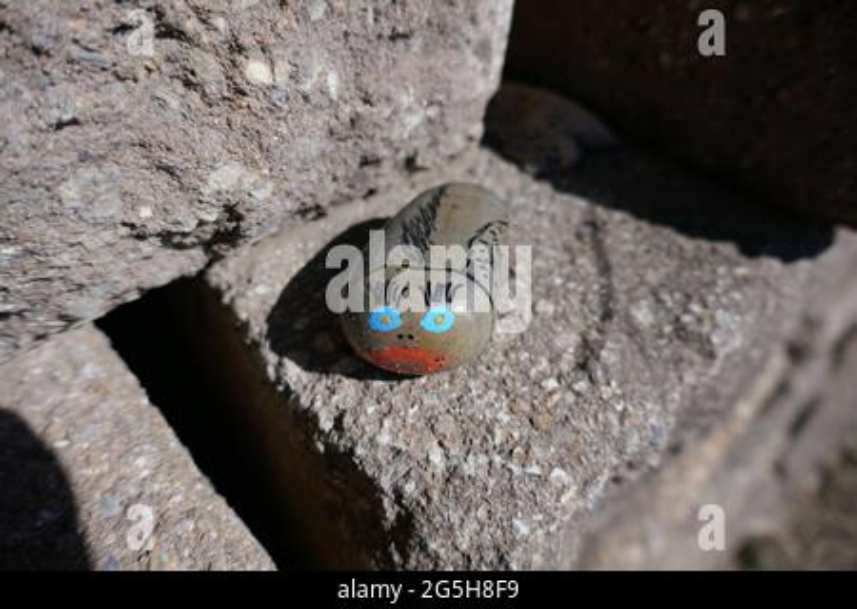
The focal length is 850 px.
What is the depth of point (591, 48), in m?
0.308
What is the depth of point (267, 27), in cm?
21.5
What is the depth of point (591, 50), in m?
0.309
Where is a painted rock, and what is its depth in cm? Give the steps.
Pixel: (429, 284)
Edges: (391, 370), (477, 185)
Apparent size = √((477 − 391)² + (370 − 185)²) = 204 px
Real size ≈ 5.5 cm
Distance from the camera = focal length × real size ÷ apparent size = 850 × 5.5 ÷ 204 = 22.9 cm
